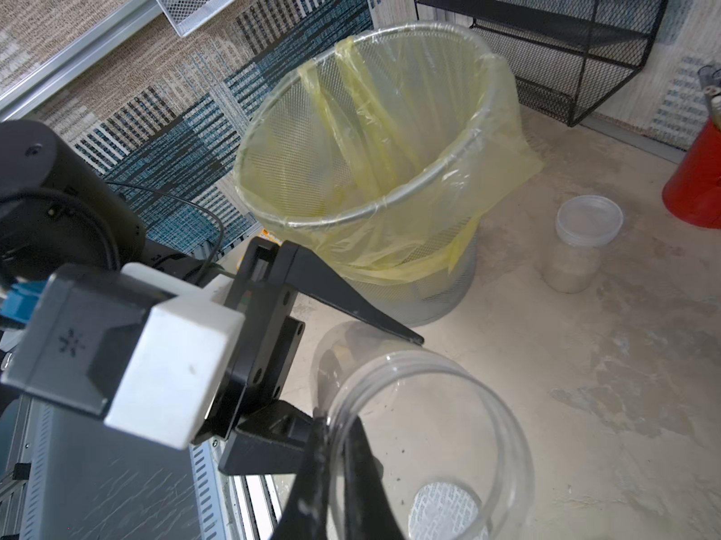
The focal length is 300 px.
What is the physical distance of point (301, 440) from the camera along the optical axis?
150mm

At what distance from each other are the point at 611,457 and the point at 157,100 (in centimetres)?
80.6

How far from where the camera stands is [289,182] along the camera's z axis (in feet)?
1.325

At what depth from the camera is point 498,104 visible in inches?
9.28

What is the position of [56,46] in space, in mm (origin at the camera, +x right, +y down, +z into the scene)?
(-459, -314, 418)

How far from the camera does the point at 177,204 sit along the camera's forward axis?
654mm

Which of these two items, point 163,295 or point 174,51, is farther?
point 174,51

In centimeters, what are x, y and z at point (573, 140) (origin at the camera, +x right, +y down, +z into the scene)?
(35.0, -20.0, 53.2)

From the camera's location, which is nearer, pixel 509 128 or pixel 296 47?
pixel 509 128

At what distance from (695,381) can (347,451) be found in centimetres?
44.4

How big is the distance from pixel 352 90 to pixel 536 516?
49.8 centimetres

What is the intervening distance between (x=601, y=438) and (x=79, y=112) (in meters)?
0.853

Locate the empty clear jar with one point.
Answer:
(424, 420)

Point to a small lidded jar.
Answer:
[587,219]

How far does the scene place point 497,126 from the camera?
0.235 metres

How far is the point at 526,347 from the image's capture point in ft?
1.344

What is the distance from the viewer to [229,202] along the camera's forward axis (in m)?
0.716

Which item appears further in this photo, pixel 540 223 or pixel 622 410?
pixel 540 223

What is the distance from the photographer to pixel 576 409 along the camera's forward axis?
1.197ft
